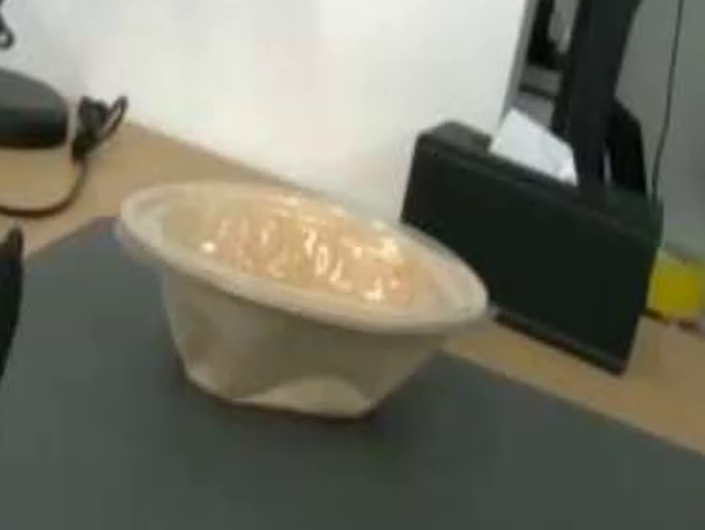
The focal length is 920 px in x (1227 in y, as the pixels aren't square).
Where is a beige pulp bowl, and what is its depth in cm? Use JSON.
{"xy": [304, 304], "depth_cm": 45.8}
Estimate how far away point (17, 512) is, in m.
0.400
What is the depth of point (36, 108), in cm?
81.7
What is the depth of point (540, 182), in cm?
73.4
